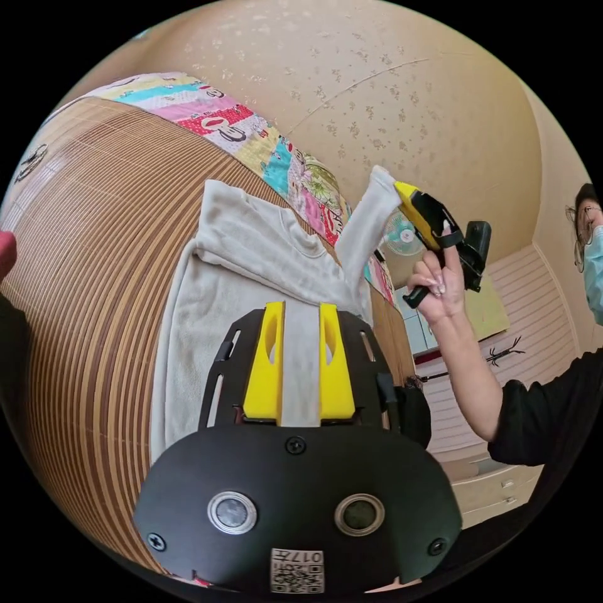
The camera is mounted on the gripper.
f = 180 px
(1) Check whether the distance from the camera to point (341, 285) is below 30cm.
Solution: No
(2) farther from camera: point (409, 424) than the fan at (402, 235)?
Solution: No
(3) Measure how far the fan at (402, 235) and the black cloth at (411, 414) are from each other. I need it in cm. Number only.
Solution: 126.4
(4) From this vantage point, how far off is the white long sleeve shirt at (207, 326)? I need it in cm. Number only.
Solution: 21.6
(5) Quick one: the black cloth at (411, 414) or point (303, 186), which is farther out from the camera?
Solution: point (303, 186)
